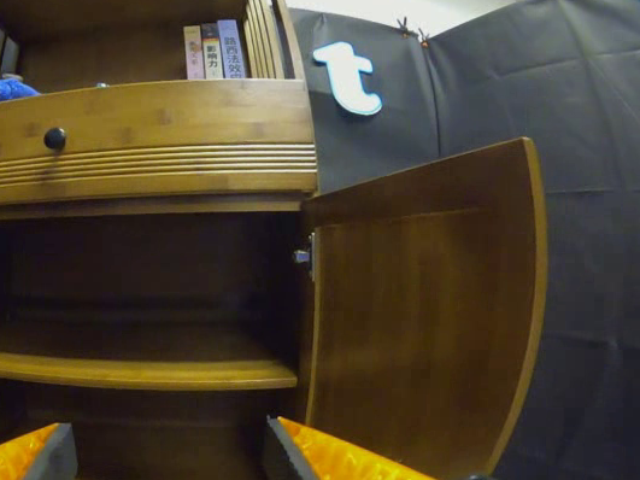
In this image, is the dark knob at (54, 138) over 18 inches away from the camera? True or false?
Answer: False
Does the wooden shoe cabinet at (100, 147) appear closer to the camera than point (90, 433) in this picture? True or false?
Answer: True
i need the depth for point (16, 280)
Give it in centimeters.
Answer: Around 62 centimeters
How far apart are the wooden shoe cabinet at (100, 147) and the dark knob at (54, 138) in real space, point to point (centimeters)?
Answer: Around 5 centimeters
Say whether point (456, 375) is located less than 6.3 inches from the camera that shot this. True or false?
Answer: False
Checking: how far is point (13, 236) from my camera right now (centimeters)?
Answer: Around 62 centimeters
